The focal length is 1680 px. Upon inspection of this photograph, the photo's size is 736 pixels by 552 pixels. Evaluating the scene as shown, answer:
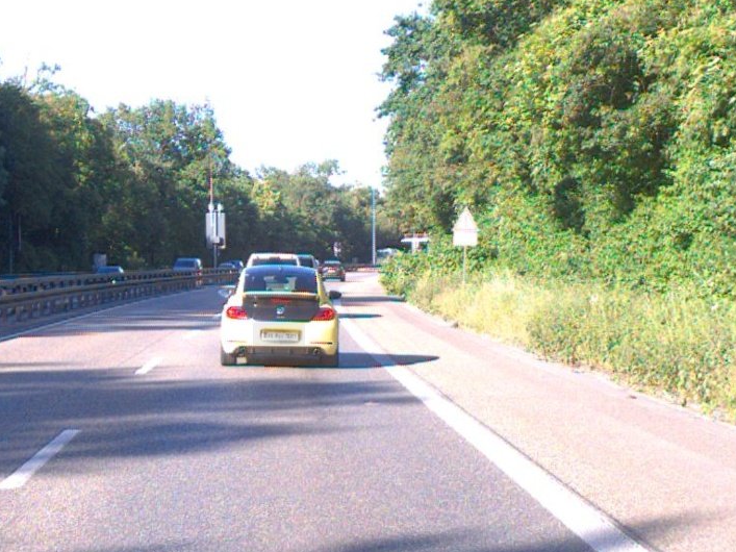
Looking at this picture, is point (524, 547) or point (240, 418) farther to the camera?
point (240, 418)

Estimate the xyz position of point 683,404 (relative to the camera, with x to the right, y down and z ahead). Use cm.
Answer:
(365, 141, 1964)

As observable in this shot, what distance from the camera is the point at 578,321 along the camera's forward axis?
2685 cm

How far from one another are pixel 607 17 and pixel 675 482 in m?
23.1

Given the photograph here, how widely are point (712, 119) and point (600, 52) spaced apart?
3677mm

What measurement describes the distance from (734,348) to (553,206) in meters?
30.2

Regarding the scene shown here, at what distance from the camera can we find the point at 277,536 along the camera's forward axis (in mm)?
9420

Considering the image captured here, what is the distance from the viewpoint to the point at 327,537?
934 centimetres

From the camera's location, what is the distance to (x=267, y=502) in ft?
35.6

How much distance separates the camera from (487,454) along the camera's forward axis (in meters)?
13.8

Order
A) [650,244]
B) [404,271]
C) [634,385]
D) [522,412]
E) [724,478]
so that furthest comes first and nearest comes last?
1. [404,271]
2. [650,244]
3. [634,385]
4. [522,412]
5. [724,478]

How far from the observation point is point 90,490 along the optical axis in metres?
11.2

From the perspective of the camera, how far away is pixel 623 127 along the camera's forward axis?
112ft

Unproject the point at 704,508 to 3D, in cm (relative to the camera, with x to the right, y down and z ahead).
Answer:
(214, 142, 1083)

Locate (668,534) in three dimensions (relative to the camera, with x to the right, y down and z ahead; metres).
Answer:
(1.73, 1.42, 9.80)

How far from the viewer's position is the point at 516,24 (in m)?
43.7

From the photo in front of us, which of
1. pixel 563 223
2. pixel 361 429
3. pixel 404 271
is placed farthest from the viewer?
pixel 404 271

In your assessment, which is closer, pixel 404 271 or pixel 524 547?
pixel 524 547

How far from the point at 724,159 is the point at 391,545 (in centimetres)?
2290

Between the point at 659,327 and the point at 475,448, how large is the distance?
931cm

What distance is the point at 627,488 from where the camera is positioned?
38.6 ft

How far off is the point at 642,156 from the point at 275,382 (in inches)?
664

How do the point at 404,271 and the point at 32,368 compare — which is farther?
the point at 404,271
